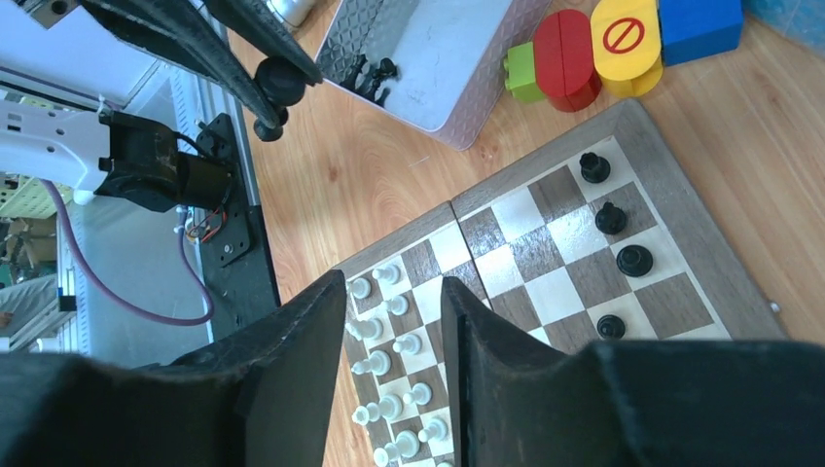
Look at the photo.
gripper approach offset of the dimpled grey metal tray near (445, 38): 293 mm
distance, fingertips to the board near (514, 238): 167 mm
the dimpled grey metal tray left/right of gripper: Right
